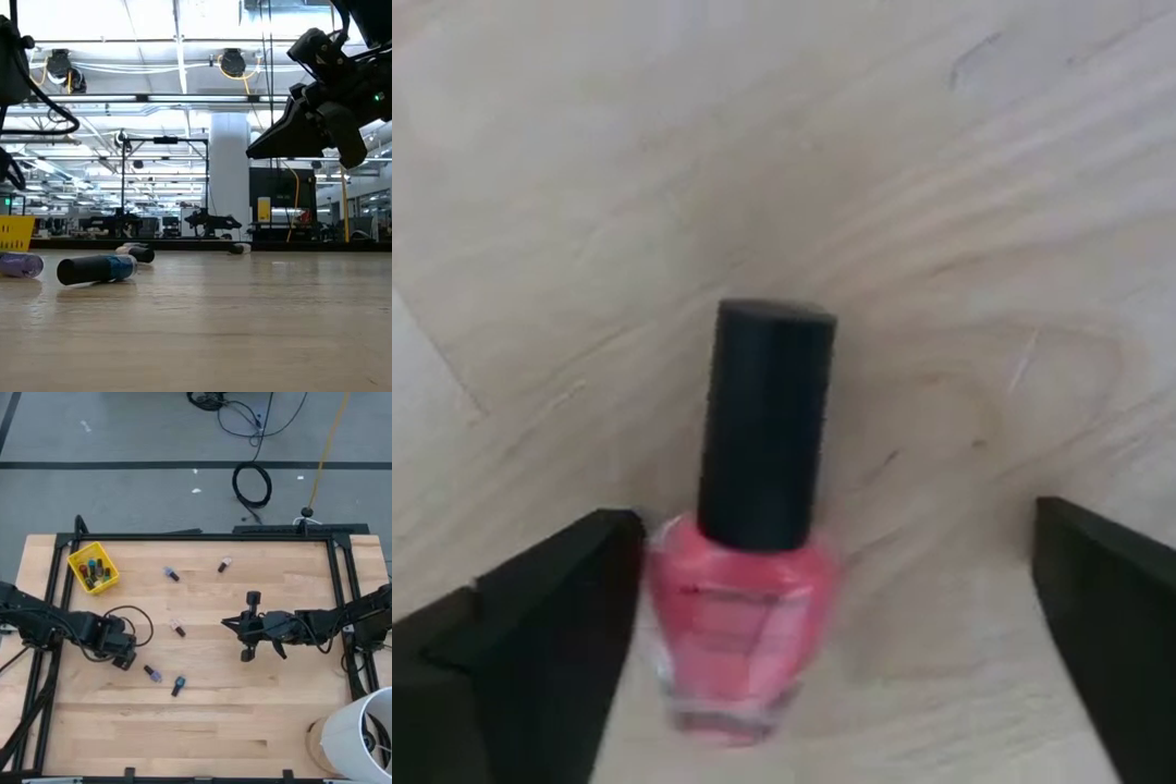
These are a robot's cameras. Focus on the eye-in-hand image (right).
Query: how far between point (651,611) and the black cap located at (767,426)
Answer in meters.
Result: 0.03m
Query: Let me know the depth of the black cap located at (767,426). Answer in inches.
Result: 3in
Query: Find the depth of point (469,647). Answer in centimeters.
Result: 6cm
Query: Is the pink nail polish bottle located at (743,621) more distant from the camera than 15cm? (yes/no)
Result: no
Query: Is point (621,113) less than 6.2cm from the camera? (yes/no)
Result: no
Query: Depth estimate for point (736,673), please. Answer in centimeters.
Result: 9cm
